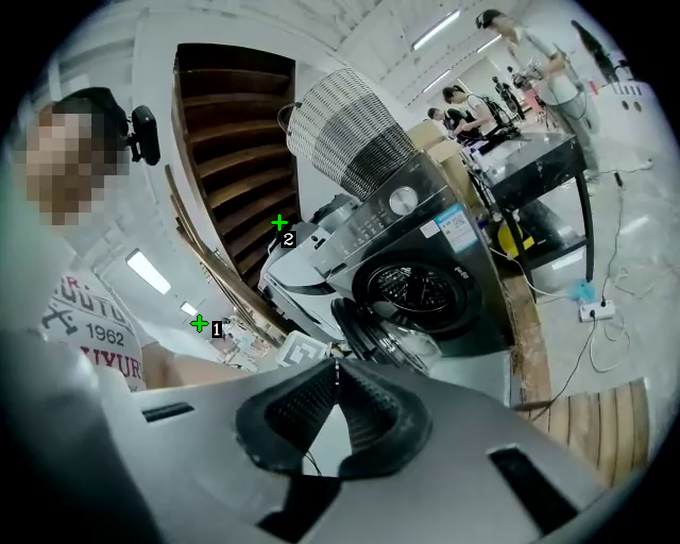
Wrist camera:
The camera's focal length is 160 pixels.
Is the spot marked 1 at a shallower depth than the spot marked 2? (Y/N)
N
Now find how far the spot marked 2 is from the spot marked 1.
~3.39 meters
